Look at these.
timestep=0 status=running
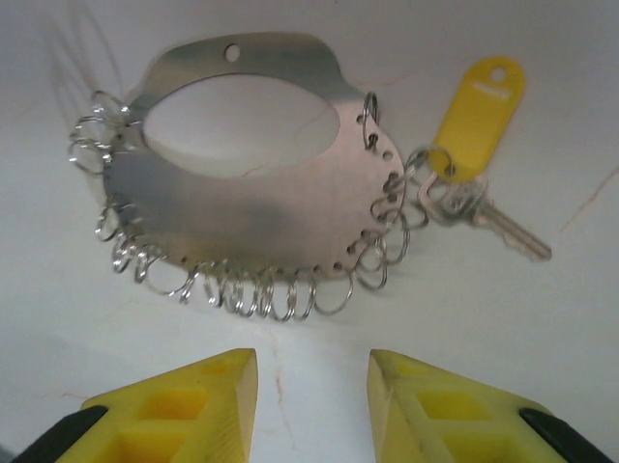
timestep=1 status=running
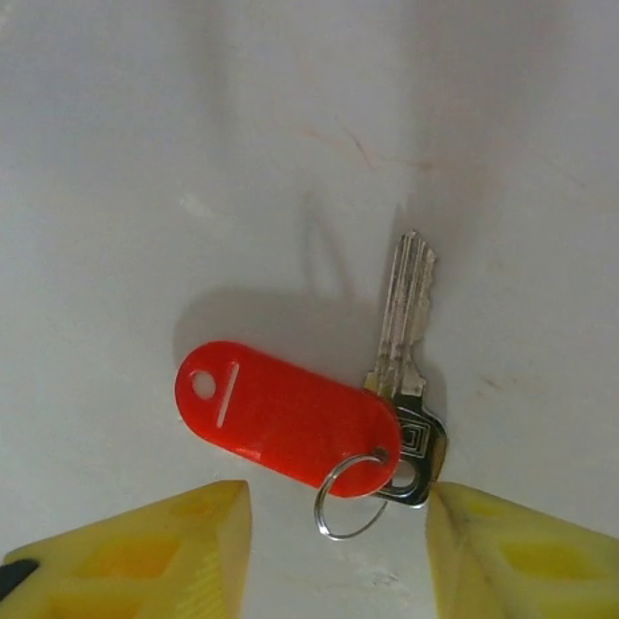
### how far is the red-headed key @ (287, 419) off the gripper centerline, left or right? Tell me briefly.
Probably 1.1 cm left.

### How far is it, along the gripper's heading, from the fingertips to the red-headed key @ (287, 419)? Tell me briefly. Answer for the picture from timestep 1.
Close to 1.6 cm.

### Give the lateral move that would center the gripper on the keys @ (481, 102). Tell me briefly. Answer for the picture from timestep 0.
Something like 6.4 cm right.

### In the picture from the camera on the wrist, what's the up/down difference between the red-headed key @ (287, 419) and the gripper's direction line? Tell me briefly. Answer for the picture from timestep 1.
That's 0.7 cm up, gripper frame.

